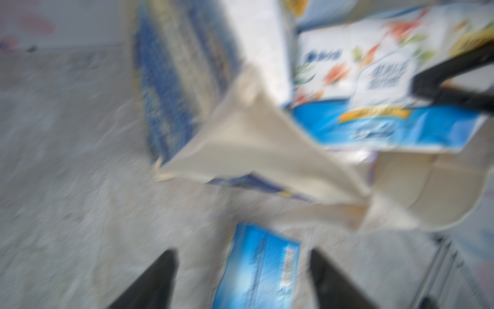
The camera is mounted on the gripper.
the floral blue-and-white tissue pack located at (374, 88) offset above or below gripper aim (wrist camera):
7.3 centimetres up.
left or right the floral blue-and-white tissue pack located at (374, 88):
Right.
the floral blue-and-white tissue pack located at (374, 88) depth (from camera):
12.9 centimetres.
